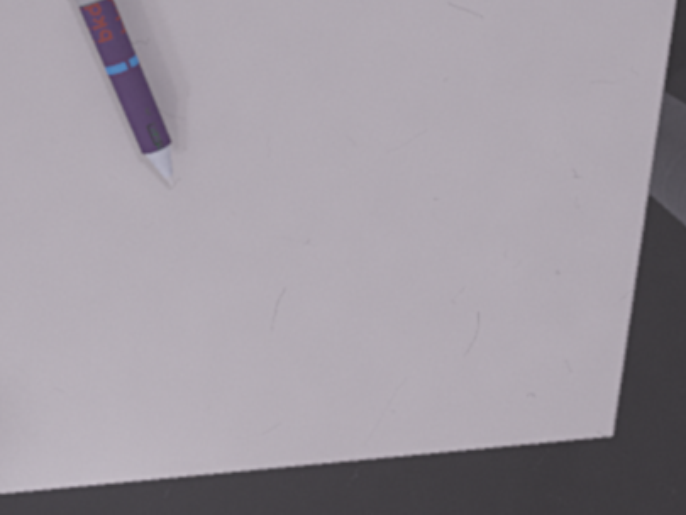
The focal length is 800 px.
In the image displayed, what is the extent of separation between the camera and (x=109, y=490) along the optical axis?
1.267 meters

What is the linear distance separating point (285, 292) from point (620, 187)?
17.8cm

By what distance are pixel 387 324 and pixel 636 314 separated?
875mm

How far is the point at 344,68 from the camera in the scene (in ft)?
1.219

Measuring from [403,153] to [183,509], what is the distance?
1063 millimetres

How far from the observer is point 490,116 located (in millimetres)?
390

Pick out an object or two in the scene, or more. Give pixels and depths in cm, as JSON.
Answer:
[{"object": "marker", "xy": [124, 70], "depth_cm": 34.5}]

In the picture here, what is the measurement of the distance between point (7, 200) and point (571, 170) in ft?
0.918

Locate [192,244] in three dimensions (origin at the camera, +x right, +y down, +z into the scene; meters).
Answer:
(-0.077, -0.007, 0.404)

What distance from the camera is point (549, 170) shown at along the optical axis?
407mm

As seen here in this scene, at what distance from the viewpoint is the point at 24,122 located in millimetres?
365

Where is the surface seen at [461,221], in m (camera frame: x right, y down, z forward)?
(0.060, -0.019, 0.415)

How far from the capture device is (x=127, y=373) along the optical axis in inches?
17.16

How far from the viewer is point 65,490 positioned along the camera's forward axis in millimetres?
1258

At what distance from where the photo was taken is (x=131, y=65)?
0.346m
